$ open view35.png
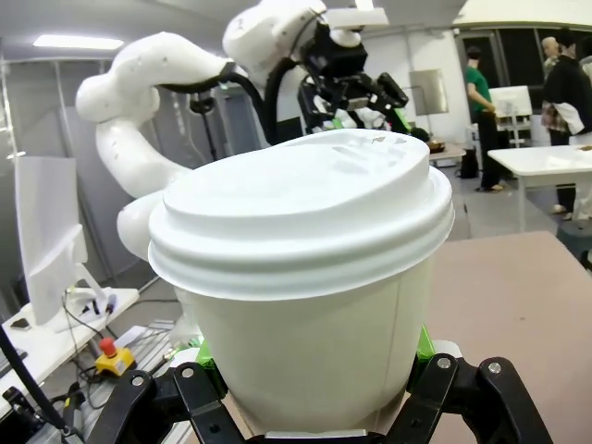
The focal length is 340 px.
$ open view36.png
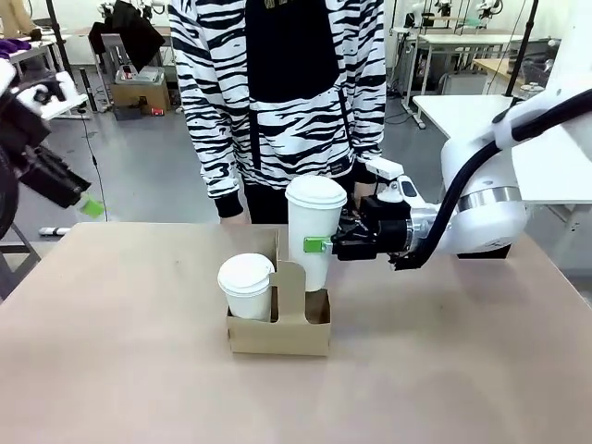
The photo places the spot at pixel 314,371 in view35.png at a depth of 7.9 cm.
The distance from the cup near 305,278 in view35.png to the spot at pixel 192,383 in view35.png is 5.9 cm.
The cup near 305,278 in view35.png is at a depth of 6.3 cm.
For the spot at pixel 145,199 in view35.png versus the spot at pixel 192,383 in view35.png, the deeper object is the spot at pixel 145,199 in view35.png.
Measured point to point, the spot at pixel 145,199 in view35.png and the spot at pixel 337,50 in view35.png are 41.7 cm apart.
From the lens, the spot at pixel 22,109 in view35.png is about 210.1 cm away.
